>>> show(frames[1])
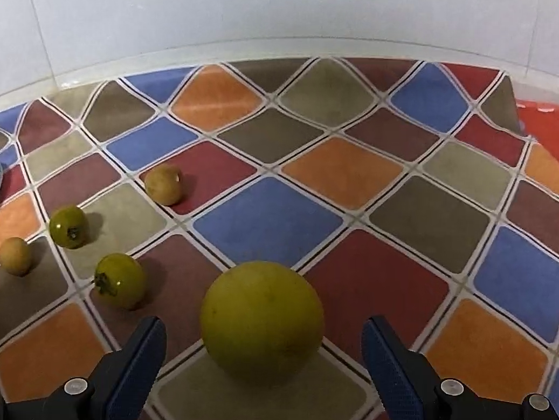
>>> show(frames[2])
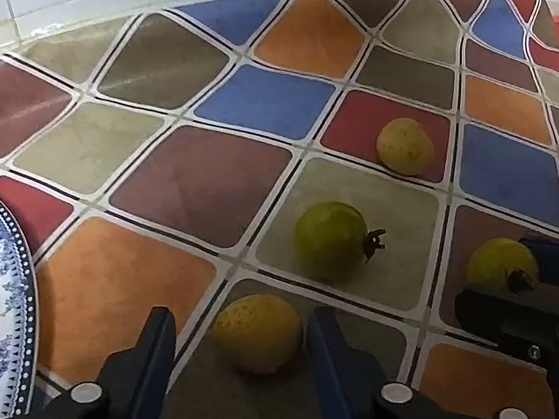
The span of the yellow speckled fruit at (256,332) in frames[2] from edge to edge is 2.7cm.
